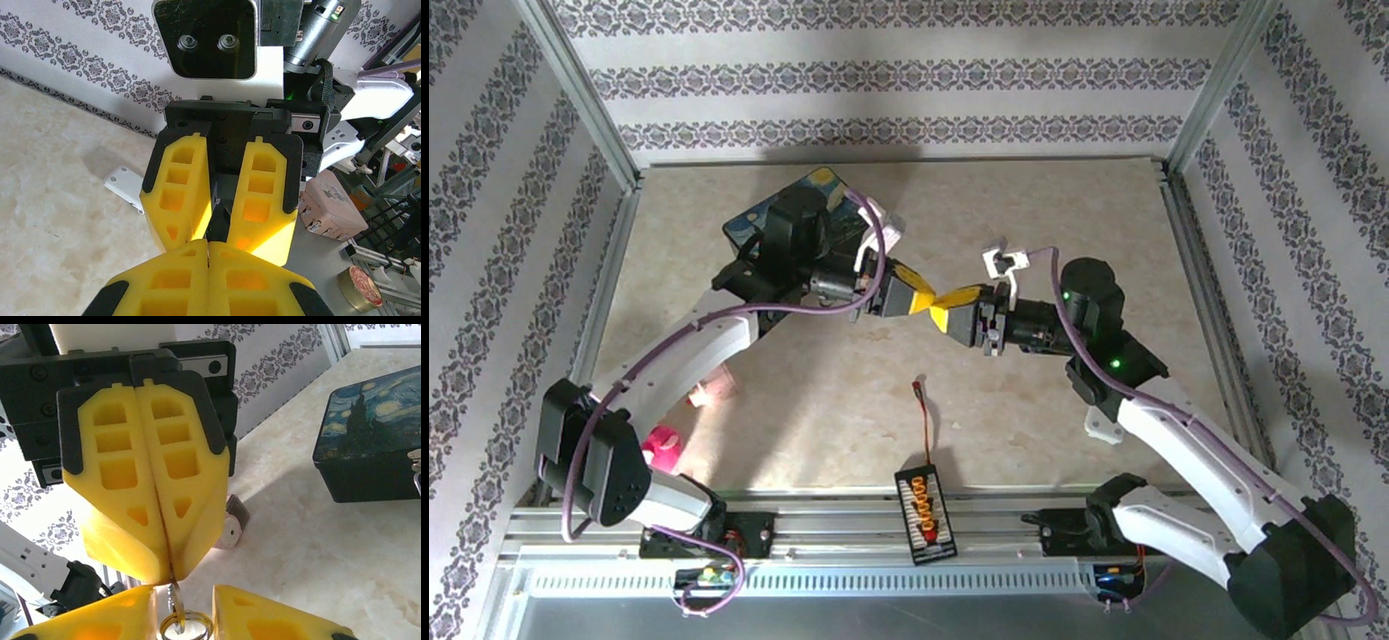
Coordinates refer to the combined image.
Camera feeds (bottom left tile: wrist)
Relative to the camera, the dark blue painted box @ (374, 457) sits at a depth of 14.9 inches.
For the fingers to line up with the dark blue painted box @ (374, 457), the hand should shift 9.0 inches right.
